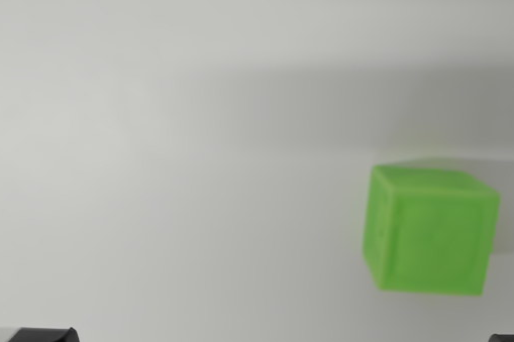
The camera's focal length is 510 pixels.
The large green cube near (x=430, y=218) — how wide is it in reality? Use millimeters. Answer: 69 mm.
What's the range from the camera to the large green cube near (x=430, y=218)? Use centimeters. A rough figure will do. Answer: 26 cm.
